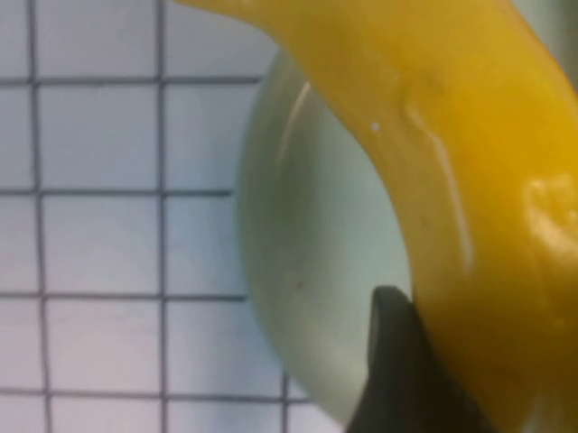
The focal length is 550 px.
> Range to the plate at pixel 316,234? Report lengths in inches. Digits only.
8.2
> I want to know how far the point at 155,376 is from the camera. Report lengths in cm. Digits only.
22.5
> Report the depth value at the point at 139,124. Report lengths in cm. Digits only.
21.4
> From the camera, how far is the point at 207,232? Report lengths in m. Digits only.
0.216
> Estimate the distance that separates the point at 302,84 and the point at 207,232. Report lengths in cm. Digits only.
6.7
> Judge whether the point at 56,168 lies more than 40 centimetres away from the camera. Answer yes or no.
no
